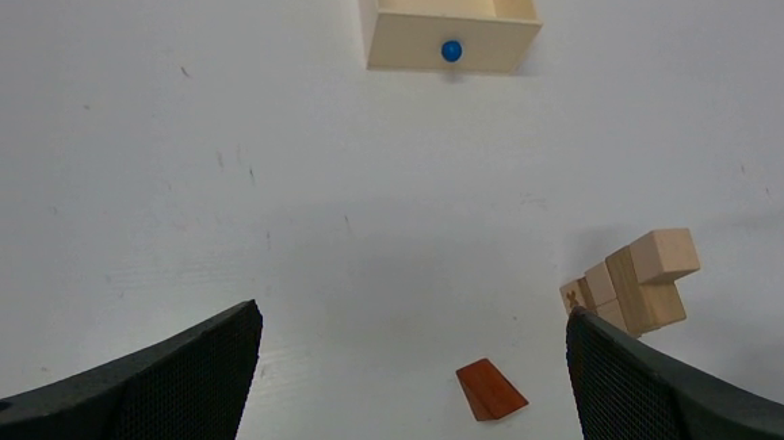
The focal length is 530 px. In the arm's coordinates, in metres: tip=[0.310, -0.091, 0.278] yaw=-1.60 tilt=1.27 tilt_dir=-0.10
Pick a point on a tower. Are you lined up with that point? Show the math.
Tower: pixel (635, 283)
Going straight down, the gripper lands at: (335, 403)
Gap right in the image ~ 0.196 m
Gap up in the image ~ 0.080 m
Image right, in the arm's axes = (cos(yaw), sin(yaw)) = (cos(-1.60), sin(-1.60)) = (-0.029, -1.000)
Image up, in the arm's axes = (-sin(yaw), cos(yaw)) = (1.000, -0.029)
Move = gap right * image right + gap up * image up = 0.196 * (-0.029, -1.000) + 0.080 * (1.000, -0.029) = (0.074, -0.198) m
Target = tip + move = (0.310, -0.091) + (0.074, -0.198) = (0.384, -0.289) m
Distance to move = sqrt(0.074**2 + (-0.198)**2) = 0.211 m
Lined up (within 0.02 m)? 0.211 >= 0.02, so no
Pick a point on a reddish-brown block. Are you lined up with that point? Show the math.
Reddish-brown block: pixel (490, 390)
Going straight down, the gripper lands at: (335, 403)
Gap right in the image ~ 0.114 m
Gap up in the image ~ 0.011 m
Image right, in the arm's axes = (cos(yaw), sin(yaw)) = (cos(-1.60), sin(-1.60)) = (-0.029, -1.000)
Image up, in the arm's axes = (-sin(yaw), cos(yaw)) = (1.000, -0.029)
Move = gap right * image right + gap up * image up = 0.114 * (-0.029, -1.000) + 0.011 * (1.000, -0.029) = (0.008, -0.114) m
Target = tip + move = (0.310, -0.091) + (0.008, -0.114) = (0.318, -0.205) m
Distance to move = sqrt(0.008**2 + (-0.114)**2) = 0.114 m
Lined up (within 0.02 m)? 0.114 >= 0.02, so no
